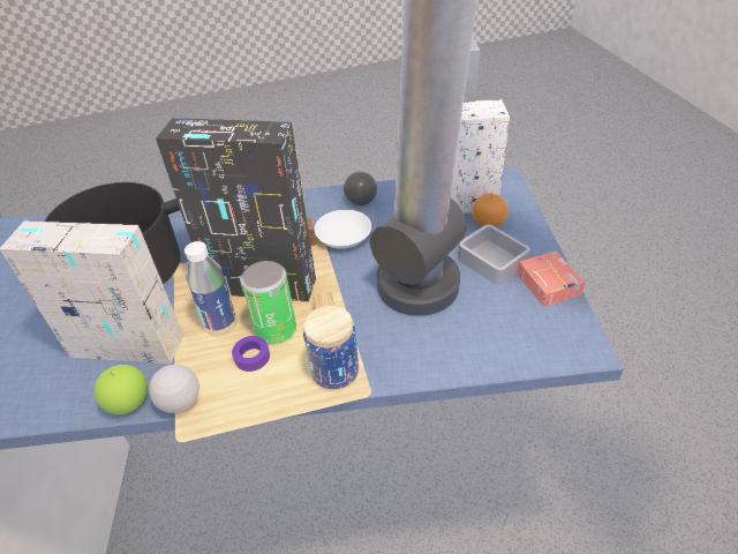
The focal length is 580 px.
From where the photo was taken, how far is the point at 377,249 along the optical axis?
0.893m

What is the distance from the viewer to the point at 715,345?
6.492ft

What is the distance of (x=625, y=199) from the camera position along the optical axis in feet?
8.510

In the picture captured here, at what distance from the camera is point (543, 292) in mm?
918

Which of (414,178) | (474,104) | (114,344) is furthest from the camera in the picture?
(474,104)

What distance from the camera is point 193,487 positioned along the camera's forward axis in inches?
66.98

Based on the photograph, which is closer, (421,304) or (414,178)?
(414,178)

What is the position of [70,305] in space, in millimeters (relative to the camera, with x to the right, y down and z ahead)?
(-419, 40, 814)

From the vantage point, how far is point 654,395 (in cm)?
184.9

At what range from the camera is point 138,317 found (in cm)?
81.6

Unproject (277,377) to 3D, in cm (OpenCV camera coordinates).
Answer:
(-13.6, 14.9, 85.6)

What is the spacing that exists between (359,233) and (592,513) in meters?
1.087

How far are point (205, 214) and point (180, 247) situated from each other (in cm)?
25.1

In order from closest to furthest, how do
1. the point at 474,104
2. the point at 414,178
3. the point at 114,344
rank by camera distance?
the point at 414,178 → the point at 114,344 → the point at 474,104

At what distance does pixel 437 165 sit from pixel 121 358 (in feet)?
1.830

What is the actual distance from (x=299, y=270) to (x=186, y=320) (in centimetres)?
20.9

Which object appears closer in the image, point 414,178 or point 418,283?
point 414,178

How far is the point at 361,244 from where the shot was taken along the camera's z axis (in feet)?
3.505

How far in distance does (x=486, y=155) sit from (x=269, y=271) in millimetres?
451

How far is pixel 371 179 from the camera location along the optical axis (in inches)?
44.06

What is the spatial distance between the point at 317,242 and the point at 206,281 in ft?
0.924

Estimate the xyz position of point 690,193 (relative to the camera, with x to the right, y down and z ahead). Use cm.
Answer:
(144.2, -37.5, 260.0)
